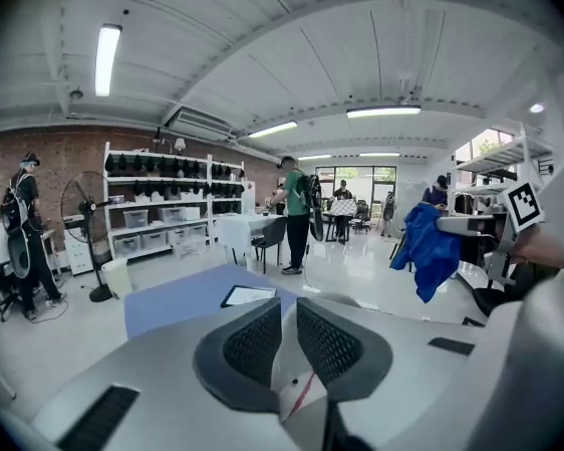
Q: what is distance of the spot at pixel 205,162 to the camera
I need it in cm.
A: Roughly 307.3 centimetres.
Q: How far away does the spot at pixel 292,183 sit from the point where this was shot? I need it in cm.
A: I'd say 192.1 centimetres.
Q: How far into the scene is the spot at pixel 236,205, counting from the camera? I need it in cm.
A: About 412.9 centimetres.
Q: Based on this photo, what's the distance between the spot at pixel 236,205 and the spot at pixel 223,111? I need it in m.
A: Estimated: 2.378 metres.
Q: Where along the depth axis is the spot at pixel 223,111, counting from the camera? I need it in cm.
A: That's 277.4 centimetres.
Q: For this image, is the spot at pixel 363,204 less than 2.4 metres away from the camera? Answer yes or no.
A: no
